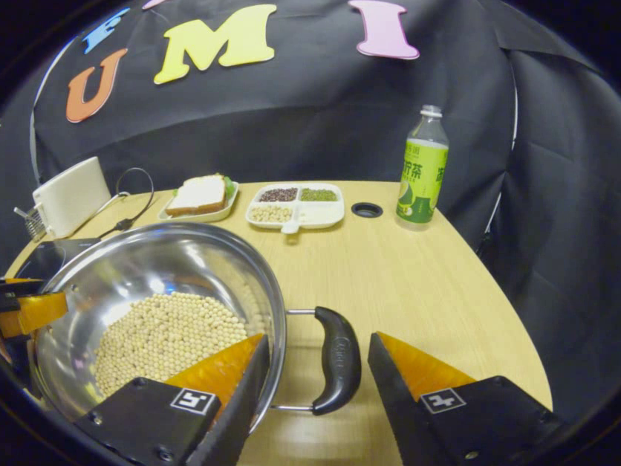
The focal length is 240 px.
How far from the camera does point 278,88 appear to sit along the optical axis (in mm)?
516

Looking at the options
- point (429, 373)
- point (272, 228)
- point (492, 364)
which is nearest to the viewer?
point (429, 373)

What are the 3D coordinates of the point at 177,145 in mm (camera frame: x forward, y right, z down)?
(574, -384, -294)

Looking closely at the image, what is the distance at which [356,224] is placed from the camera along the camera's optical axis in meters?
0.372

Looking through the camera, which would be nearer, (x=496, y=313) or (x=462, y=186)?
(x=496, y=313)

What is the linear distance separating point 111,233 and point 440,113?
0.615 meters

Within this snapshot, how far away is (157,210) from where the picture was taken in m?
0.440

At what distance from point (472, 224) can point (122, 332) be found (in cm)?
96.1

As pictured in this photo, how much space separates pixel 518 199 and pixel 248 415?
33.62 inches

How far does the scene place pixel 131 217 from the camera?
418mm

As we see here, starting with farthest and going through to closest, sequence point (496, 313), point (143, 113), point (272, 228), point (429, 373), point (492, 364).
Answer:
point (143, 113), point (272, 228), point (496, 313), point (492, 364), point (429, 373)

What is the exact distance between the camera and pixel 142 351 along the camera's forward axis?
155 millimetres

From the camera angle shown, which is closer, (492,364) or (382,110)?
(492,364)

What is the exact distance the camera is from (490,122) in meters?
0.500

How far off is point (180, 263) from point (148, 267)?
46 mm

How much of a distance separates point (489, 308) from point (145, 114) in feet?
2.989

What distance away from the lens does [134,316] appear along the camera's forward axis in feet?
0.626

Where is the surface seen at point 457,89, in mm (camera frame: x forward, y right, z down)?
(470, 416, -482)

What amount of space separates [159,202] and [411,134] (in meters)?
0.532

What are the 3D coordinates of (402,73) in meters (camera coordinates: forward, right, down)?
(0.478, 0.246, -0.500)

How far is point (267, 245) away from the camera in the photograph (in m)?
0.330

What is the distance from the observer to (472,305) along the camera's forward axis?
0.214 meters

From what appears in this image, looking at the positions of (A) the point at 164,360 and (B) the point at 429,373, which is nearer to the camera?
(B) the point at 429,373
